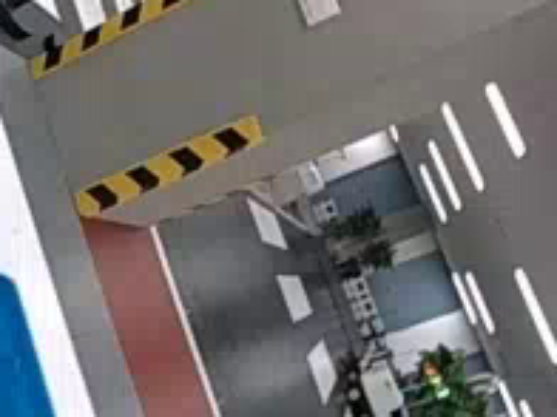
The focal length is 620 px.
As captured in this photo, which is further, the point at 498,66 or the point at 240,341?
the point at 240,341

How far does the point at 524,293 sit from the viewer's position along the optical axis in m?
8.486

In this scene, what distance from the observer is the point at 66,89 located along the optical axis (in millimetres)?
2477

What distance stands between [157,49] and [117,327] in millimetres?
1143

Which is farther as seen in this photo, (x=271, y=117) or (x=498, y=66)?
(x=498, y=66)

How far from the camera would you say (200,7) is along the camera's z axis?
7.947ft

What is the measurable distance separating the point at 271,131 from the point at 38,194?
89.0cm

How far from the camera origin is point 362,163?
12.581m

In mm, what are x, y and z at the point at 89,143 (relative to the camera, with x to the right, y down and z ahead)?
(-767, -267, 2428)

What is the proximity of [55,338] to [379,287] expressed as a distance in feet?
43.585

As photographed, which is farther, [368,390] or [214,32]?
[368,390]

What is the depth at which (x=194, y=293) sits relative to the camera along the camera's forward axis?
370.3cm

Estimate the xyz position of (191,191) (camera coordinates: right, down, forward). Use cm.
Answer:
(-39.4, -7.6, 274.5)

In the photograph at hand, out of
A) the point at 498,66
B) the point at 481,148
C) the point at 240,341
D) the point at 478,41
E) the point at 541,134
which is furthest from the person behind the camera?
the point at 481,148

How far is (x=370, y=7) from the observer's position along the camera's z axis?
7.573ft

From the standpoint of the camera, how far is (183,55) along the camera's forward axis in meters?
2.408

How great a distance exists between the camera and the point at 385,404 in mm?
8829

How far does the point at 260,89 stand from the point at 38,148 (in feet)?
2.886

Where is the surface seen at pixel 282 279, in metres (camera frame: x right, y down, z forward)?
(0.021, 0.834, 7.305)

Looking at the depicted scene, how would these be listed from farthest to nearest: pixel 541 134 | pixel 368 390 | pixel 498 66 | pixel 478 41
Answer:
pixel 368 390 > pixel 541 134 > pixel 498 66 > pixel 478 41

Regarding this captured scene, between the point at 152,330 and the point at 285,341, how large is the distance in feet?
10.820

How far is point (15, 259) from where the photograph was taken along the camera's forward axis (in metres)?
0.435

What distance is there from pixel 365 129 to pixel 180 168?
89.6 centimetres
